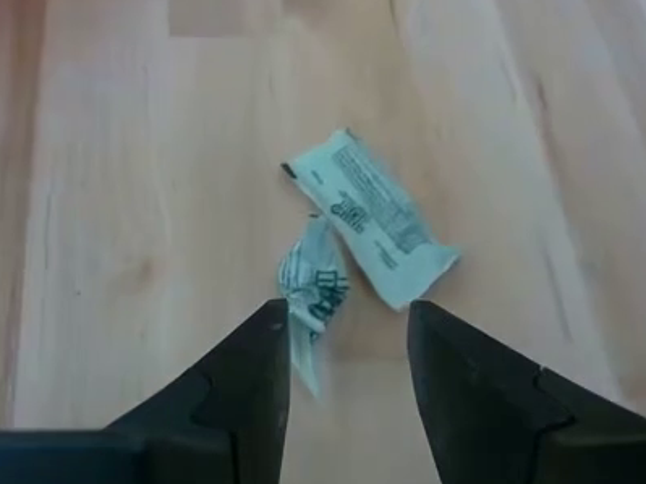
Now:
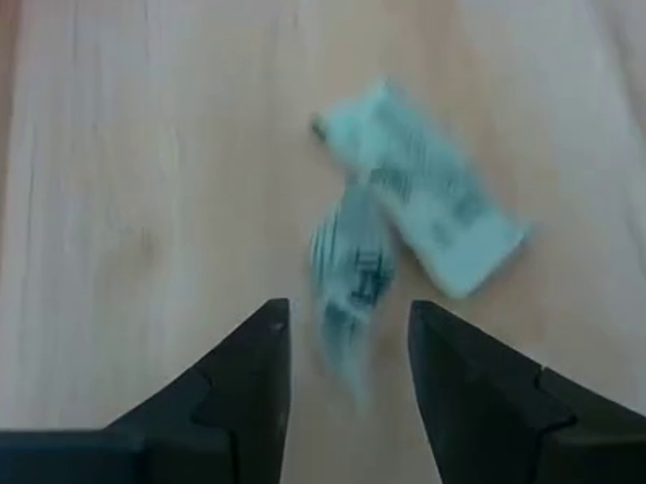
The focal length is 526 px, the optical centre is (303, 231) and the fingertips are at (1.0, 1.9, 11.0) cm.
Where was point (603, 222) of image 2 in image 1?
[521, 248]
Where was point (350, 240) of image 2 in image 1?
[312, 261]
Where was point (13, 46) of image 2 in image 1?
[34, 95]
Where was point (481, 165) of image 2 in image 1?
[422, 200]
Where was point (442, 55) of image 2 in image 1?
[394, 108]
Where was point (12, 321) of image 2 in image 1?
[32, 334]
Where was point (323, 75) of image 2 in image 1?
[294, 124]
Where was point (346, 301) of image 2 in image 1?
[307, 312]
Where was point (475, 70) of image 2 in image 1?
[421, 121]
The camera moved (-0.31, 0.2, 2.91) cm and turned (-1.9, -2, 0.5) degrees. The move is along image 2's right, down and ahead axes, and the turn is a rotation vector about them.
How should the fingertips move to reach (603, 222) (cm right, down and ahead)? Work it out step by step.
Same point in image 1: (521, 248)
Lens distortion: small
With the camera's turn undone = (521, 248) rotated by (1.9, 2, -0.5) degrees = (543, 229)
Disparity in x = 543 - 603 = -60 px
Pixels from centre = 543 - 303 = 240 px
Depth = (focal length × move right - pixels from centre × move ahead) / disparity = (526 × (-0.31) - 240 × 2.91) / (-60) = (-163.06 - 698.4) / (-60) = -861.46 / (-60) = 14.4 cm
Right of the camera = (x - centre x) × depth / focal length = (603 - 303) × 14.4 / 526 = 8.2 cm
Down from the camera = (y - centre y) × depth / focal length = (222 - 231) × 14.4 / 526 = -0.2 cm
From the fingertips = (right, down, depth) - fingertips = (8.2, -0.2, 14.4) - (1.0, 1.9, 11.0) = (7.2, -2.1, 3.4) cm
Between the fingers? no
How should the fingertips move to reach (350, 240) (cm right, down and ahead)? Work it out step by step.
Same point in image 1: (312, 261)
Lens distortion: small
With the camera's turn undone = (312, 261) rotated by (1.9, 2, -0.5) degrees = (331, 243)
Disparity in x = 331 - 350 = -19 px
Pixels from centre = 331 - 303 = 28 px
Depth = (focal length × move right - pixels from centre × move ahead) / disparity = (526 × (-0.31) - 28 × 2.91) / (-19) = (-163.06 - 81.48) / (-19) = -244.54 / (-19) = 12.9 cm
Right of the camera = (x - centre x) × depth / focal length = (350 - 303) × 12.9 / 526 = 1.2 cm
Down from the camera = (y - centre y) × depth / focal length = (240 - 231) × 12.9 / 526 = 0.2 cm
From the fingertips = (right, down, depth) - fingertips = (1.2, 0.2, 12.9) - (1.0, 1.9, 11.0) = (0.2, -1.7, 1.9) cm
Between the fingers? no
